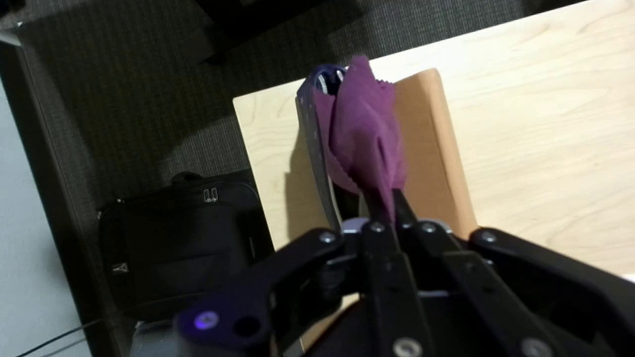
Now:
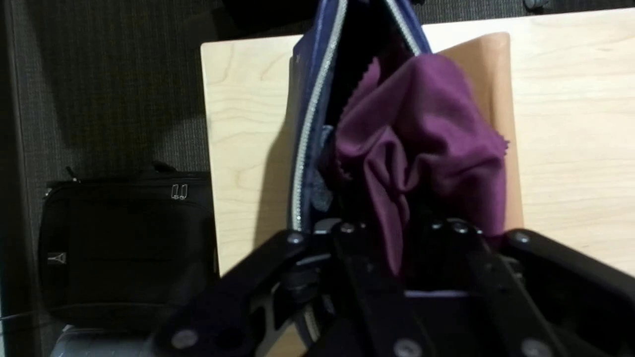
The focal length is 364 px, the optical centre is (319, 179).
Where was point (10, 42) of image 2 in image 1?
[32, 89]
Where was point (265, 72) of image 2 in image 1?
[280, 111]
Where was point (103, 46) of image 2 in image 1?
[114, 77]
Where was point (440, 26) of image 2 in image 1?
[395, 55]
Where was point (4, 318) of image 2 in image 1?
[84, 326]
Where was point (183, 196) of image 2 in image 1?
[215, 198]
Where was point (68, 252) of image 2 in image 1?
[128, 261]
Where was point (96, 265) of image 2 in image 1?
[154, 268]
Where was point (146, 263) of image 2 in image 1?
[196, 259]
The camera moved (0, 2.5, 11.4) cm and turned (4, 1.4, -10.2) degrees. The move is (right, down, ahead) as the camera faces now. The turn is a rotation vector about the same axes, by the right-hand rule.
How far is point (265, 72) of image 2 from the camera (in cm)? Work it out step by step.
Match in image 1: (280, 111)
Lens distortion: small
Corrected for the turn = (280, 111) rotated by (-4, -1.4, 10.2) degrees = (282, 130)
Shift in y = 130 - 72 = 58 px
Pixels from centre = 130 - 179 = -49 px
Depth = (focal length · move down - pixels from centre · move ahead) / shift = (364 · 2.5 - (-49) · 11.4) / 58 = (910 - (-558.6)) / 58 = 1468.6 / 58 = 25.3 cm
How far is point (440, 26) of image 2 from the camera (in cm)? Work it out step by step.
Match in image 1: (395, 55)
Lens distortion: small
Corrected for the turn = (395, 55) rotated by (-4, -1.4, 10.2) degrees = (402, 97)
Shift in y = 97 - 26 = 71 px
Pixels from centre = 97 - 179 = -82 px
Depth = (focal length · move down - pixels from centre · move ahead) / shift = (364 · 2.5 - (-82) · 11.4) / 71 = (910 - (-934.8)) / 71 = 1844.8 / 71 = 26.0 cm
